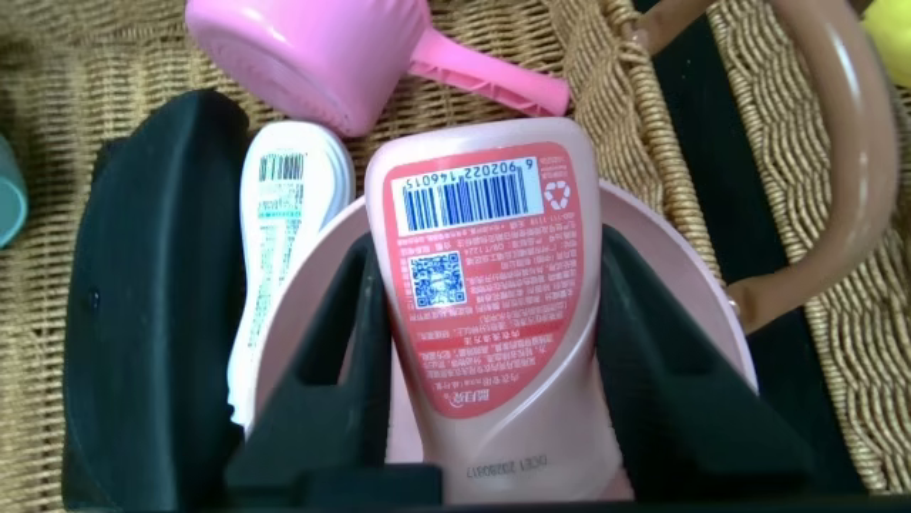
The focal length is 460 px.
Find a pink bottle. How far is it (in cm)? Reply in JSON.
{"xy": [490, 355], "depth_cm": 9.9}
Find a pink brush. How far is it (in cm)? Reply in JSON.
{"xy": [328, 64], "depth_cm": 16.8}
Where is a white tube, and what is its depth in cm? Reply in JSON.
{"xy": [285, 244], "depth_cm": 18.4}
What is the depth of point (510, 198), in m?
0.096
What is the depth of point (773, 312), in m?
0.140
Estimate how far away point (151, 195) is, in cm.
18.5
